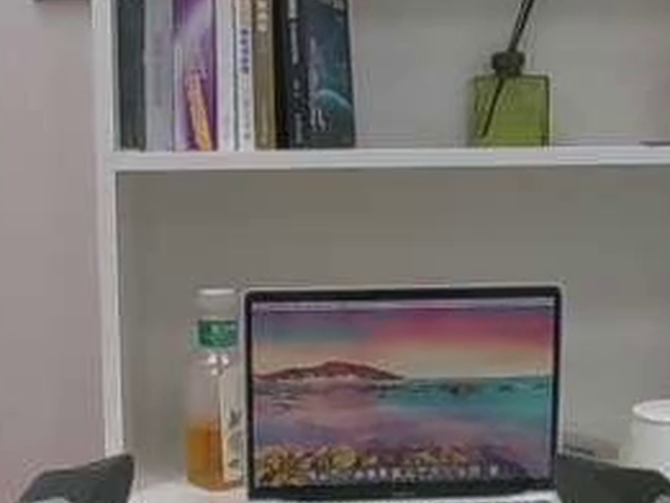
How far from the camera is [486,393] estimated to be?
0.96 m

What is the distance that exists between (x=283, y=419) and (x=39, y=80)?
21.04 inches

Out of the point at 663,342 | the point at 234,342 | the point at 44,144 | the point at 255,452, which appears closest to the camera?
the point at 255,452

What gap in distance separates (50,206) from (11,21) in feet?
0.73

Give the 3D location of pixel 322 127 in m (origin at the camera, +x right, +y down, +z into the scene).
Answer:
(-0.014, -0.132, 1.085)

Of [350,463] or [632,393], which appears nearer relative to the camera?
[350,463]

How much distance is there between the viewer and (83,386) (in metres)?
1.23

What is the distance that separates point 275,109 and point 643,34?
0.50 m

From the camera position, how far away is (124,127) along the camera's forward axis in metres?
1.02

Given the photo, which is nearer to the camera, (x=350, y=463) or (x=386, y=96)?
(x=350, y=463)

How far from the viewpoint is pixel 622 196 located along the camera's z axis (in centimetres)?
125.9

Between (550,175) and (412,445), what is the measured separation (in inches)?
15.05

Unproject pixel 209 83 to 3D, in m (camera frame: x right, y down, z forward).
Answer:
(-0.130, -0.172, 1.039)

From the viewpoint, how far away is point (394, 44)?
1.22 meters

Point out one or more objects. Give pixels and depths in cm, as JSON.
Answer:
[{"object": "laptop", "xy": [399, 422], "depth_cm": 95.3}]

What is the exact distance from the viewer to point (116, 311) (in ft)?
3.21

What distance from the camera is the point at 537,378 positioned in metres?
0.96

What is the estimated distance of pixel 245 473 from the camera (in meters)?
1.02
